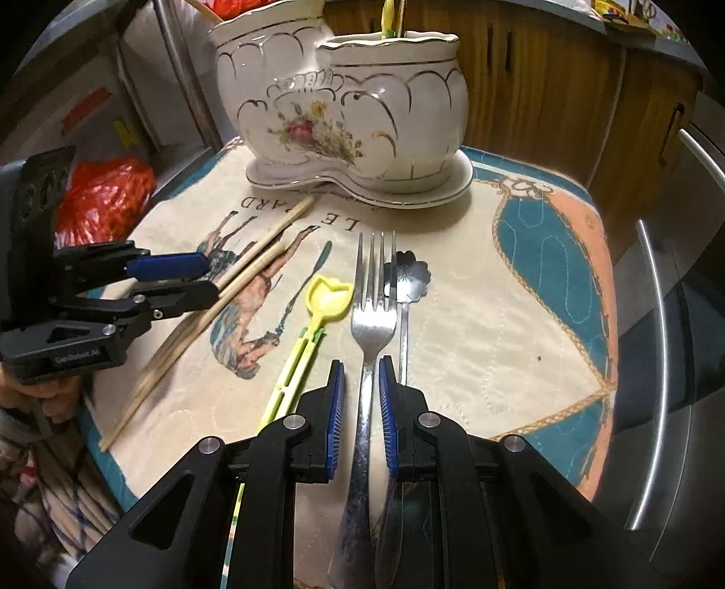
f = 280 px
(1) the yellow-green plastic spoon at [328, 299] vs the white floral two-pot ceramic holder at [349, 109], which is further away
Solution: the yellow-green plastic spoon
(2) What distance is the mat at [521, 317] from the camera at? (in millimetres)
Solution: 130 mm
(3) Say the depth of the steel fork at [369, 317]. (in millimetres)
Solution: 143 mm
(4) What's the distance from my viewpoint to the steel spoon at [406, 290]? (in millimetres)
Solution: 149 mm
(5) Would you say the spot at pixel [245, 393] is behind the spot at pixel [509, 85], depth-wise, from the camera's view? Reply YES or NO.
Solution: NO
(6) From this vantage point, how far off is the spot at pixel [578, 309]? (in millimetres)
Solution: 126 mm
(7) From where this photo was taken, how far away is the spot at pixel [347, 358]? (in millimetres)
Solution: 132 mm
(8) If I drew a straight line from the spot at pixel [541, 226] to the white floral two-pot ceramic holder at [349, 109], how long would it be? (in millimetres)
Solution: 146 mm
